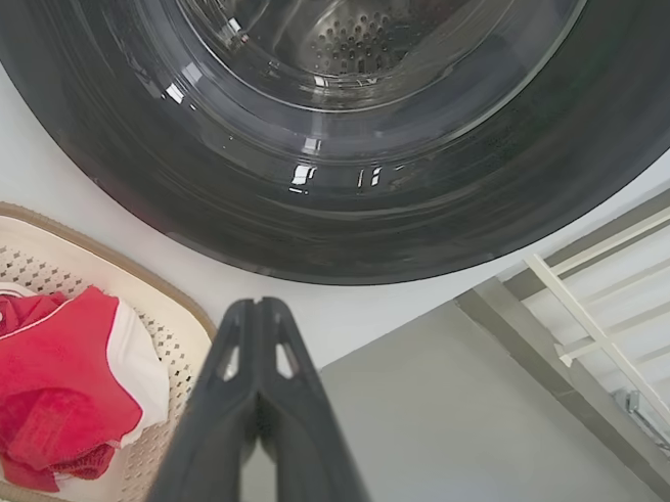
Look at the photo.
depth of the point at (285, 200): 0.404 meters
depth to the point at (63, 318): 0.400 meters
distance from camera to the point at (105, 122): 0.350 meters
